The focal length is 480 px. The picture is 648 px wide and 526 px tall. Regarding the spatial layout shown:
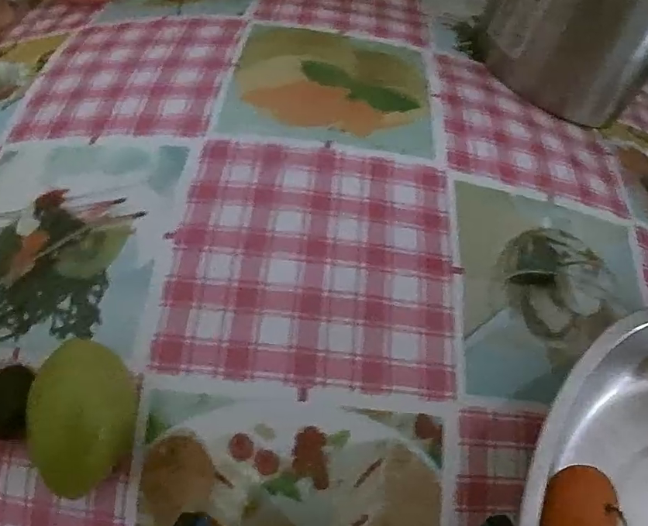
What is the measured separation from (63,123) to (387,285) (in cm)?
20.3

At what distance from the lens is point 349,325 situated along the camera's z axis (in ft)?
0.631

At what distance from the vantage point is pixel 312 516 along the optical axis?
152 mm

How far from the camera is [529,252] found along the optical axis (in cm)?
22.6

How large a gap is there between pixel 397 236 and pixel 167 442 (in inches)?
5.24

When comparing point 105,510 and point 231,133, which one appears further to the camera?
point 231,133

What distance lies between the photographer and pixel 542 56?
0.904ft

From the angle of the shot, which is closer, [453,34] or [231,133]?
[231,133]

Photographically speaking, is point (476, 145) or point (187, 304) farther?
point (476, 145)

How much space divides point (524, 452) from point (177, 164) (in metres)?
0.207

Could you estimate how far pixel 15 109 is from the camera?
0.245 metres

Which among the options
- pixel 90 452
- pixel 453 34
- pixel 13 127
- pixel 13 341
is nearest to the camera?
pixel 90 452

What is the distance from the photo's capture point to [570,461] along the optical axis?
0.554 feet

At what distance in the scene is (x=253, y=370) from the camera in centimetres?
17.8

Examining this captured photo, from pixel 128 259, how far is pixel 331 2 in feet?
0.846

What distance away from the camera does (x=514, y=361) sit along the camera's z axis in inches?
7.63

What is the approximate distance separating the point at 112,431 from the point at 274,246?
104mm

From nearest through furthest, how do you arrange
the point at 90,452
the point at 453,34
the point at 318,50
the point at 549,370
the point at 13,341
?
the point at 90,452, the point at 13,341, the point at 549,370, the point at 318,50, the point at 453,34

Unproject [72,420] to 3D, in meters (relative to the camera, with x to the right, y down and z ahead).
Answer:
(-0.081, 0.045, 0.130)

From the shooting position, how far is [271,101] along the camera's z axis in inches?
10.12

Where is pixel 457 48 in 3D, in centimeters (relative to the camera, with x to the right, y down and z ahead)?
(9.4, -16.6, 32.3)

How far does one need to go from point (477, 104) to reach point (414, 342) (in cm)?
17.5

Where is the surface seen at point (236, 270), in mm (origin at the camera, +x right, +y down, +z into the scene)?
(-37, 3, 200)
